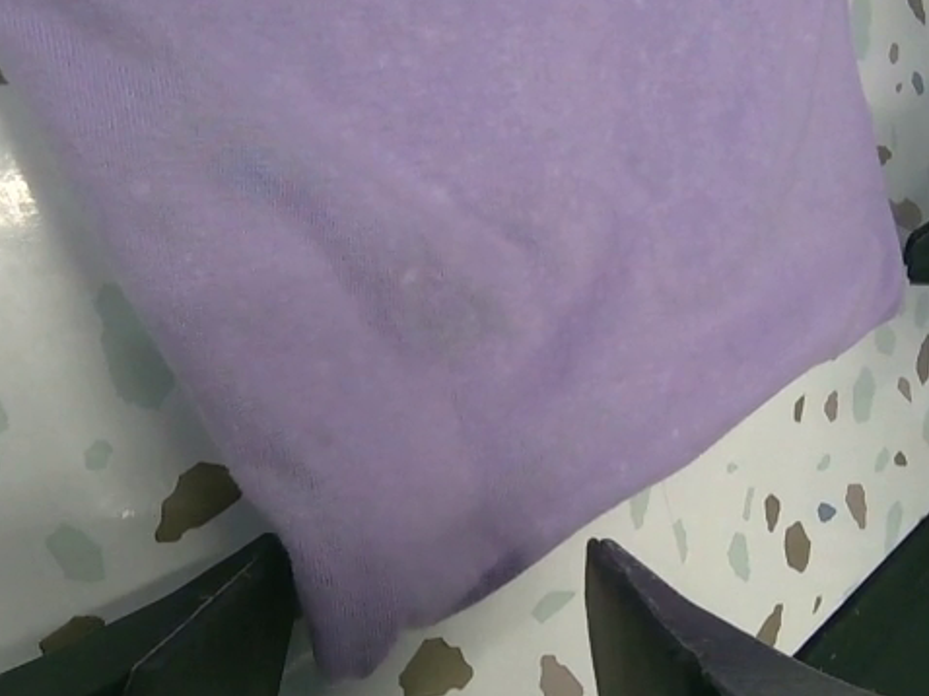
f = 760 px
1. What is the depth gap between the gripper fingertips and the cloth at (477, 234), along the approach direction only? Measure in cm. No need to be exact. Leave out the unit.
6
